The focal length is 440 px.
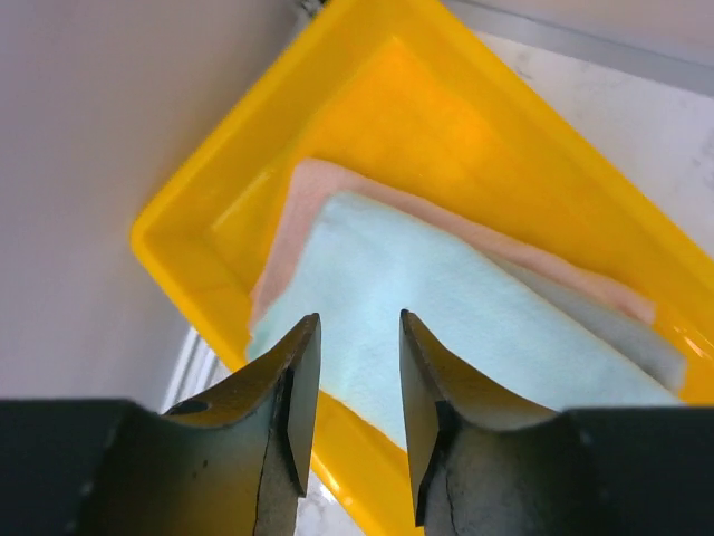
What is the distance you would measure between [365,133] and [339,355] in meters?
0.161

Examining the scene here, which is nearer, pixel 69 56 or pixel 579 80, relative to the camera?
pixel 69 56

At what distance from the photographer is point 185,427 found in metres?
0.041

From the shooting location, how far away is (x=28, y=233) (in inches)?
9.00

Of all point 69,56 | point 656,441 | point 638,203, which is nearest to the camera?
point 656,441

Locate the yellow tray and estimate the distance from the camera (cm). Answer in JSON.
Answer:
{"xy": [213, 180], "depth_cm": 30.1}

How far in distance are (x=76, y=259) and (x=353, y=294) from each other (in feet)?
0.558

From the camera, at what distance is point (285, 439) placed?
80mm

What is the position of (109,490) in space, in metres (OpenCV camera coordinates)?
(-0.019, 0.017, 0.033)

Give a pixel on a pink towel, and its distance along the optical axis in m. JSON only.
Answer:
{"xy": [292, 213], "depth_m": 0.307}

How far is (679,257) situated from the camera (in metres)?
0.232

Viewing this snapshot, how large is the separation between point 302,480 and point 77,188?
22.6cm

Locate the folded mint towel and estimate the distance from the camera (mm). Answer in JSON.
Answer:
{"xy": [469, 336], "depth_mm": 260}

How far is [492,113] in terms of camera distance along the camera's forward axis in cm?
27.9

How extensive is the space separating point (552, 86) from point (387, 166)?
0.123 m

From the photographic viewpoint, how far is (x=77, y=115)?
0.228m

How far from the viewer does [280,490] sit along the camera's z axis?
7.8 centimetres

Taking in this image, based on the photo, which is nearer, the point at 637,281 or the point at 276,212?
the point at 637,281

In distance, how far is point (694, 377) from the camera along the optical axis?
26.9 cm

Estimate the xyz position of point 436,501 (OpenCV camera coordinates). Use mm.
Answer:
(13, 40, 75)
